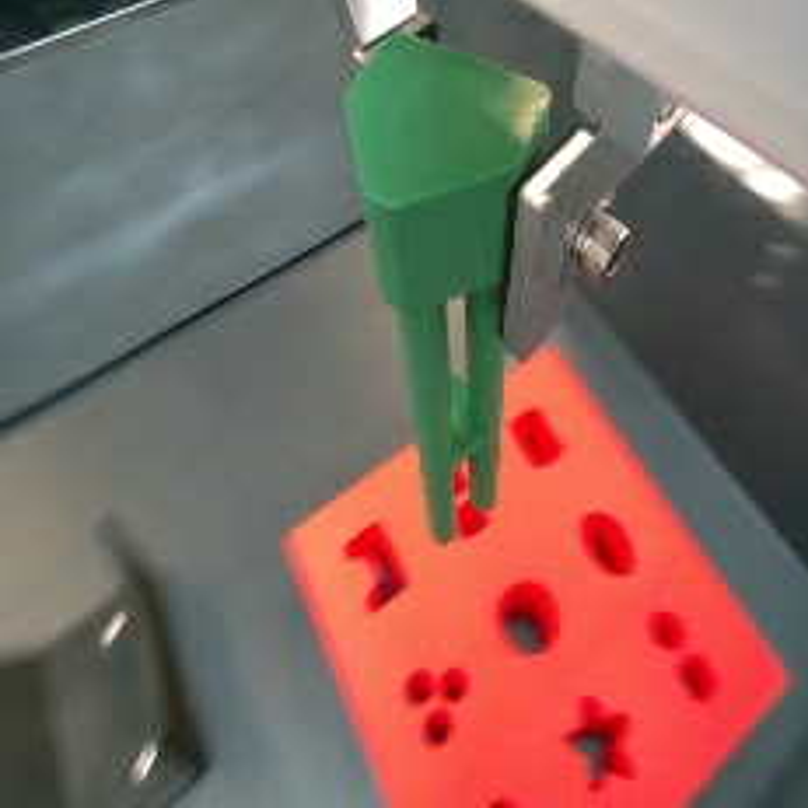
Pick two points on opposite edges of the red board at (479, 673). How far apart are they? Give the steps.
Actual size ≈ 23.0 cm
Edge pixels: (369, 751), (683, 529)
Apparent size = sqrt((683 - 369)^2 + (751 - 529)^2) = 385 px
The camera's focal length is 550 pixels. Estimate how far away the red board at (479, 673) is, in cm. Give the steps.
Distance = focal length * actual size / apparent size = 550 * 23.0 / 385 = 32.9 cm
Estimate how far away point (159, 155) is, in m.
0.504
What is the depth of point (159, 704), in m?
0.311
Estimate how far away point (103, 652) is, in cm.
37.9
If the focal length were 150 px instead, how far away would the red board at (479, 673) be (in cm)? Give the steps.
Distance = focal length * actual size / apparent size = 150 * 23.0 / 385 = 9.0 cm
